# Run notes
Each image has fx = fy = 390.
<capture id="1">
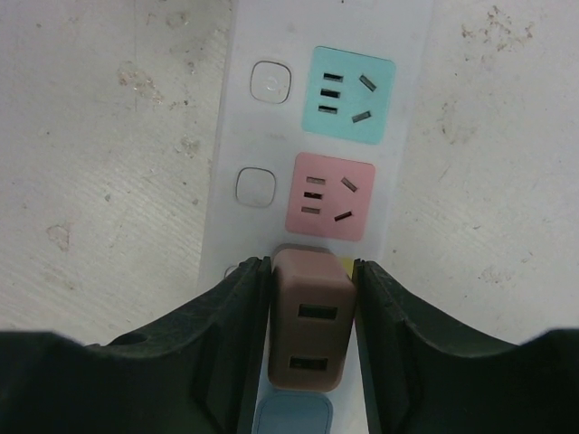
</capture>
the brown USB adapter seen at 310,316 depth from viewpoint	0.124 m.
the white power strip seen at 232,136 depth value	0.159 m.
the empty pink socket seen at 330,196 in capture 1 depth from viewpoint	0.165 m.
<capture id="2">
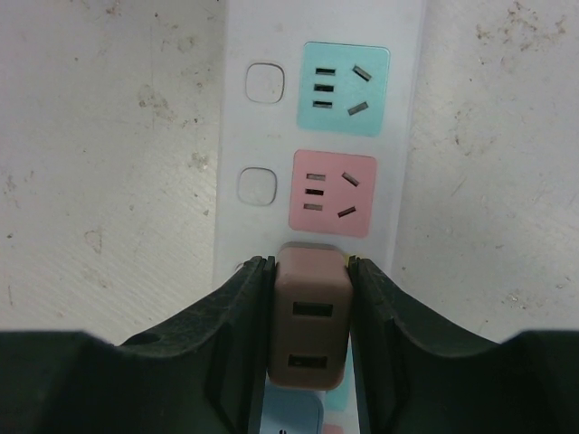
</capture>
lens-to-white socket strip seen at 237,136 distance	0.164 m.
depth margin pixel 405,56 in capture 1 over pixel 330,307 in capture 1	0.032 m.
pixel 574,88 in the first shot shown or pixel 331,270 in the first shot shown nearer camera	Pixel 331,270 in the first shot shown.
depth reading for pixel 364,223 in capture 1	0.169 m.
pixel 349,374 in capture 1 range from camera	0.179 m.
